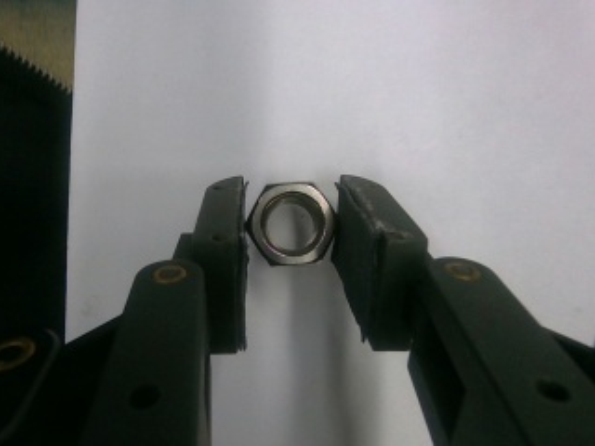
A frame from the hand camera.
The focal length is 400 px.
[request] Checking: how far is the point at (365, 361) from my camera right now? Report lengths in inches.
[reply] 4.4 inches.
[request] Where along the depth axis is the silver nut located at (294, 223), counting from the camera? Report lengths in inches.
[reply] 4.2 inches.
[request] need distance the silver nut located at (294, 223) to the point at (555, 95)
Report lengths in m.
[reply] 0.084 metres.
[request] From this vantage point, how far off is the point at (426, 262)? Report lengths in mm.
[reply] 78 millimetres.
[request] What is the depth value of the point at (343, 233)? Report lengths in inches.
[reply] 3.8 inches.
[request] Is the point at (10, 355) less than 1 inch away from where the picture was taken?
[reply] No.
